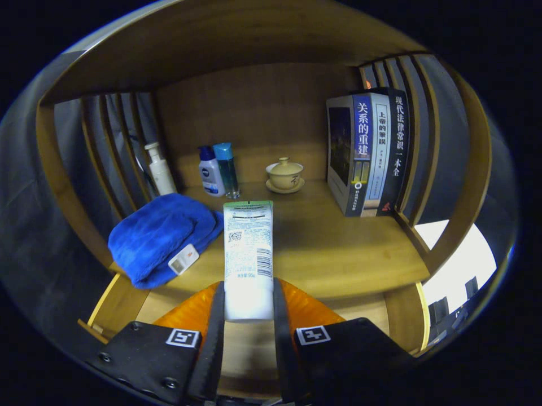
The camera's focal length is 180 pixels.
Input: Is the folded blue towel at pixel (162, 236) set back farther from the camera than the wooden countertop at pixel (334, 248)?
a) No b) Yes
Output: a
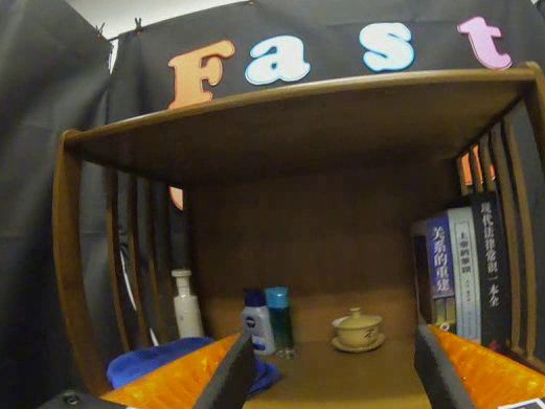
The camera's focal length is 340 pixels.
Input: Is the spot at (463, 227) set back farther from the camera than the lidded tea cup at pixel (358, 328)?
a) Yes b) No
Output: b
